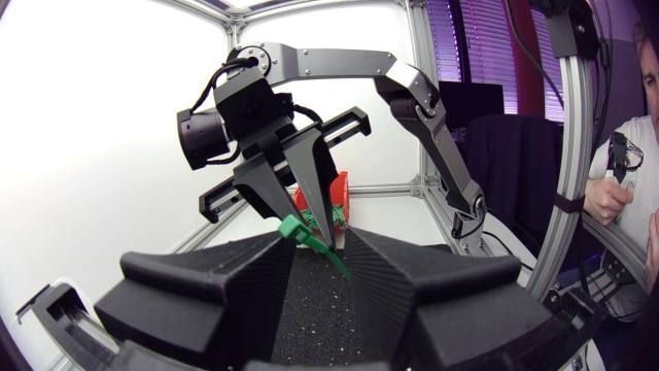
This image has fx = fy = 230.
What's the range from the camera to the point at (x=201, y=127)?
24.0 centimeters
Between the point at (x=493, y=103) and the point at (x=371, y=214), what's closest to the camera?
the point at (x=371, y=214)
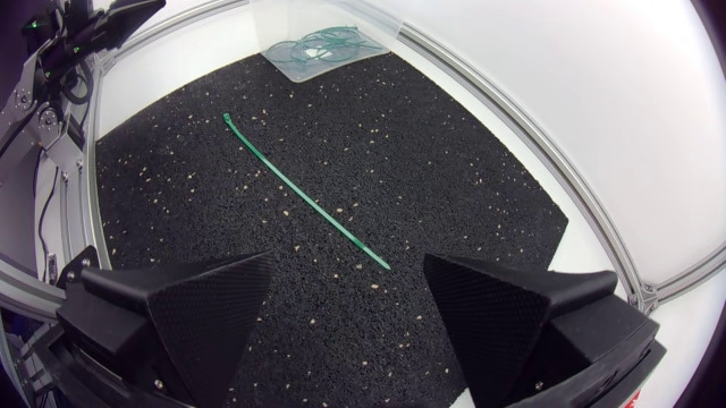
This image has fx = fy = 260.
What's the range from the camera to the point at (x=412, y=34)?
50.2 centimeters
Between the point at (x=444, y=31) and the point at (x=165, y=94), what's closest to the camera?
the point at (x=165, y=94)
